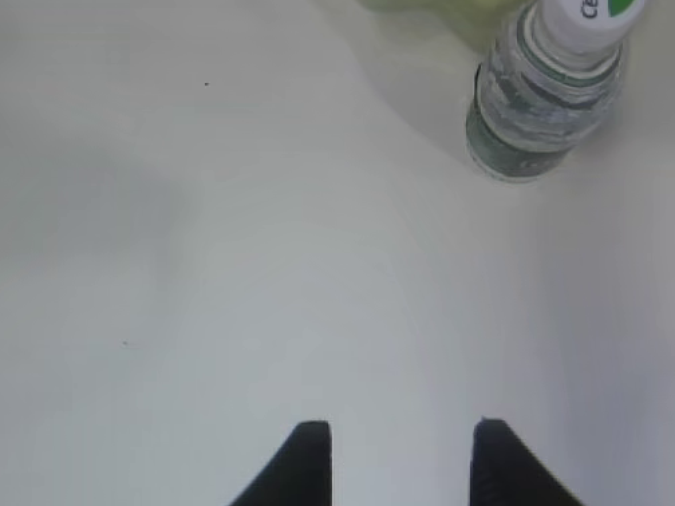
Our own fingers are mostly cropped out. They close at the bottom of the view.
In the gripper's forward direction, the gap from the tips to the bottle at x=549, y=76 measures 6.5 inches.
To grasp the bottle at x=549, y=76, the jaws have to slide right.
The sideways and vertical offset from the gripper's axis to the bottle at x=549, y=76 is 2.3 inches right and 2.5 inches up.
